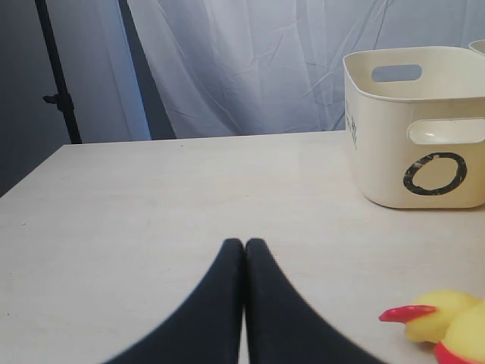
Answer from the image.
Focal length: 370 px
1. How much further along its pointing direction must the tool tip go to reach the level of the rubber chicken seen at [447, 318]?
roughly 10.8 cm
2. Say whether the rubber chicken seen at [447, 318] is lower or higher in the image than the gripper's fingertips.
lower
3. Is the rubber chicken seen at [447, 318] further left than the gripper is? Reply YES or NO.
NO
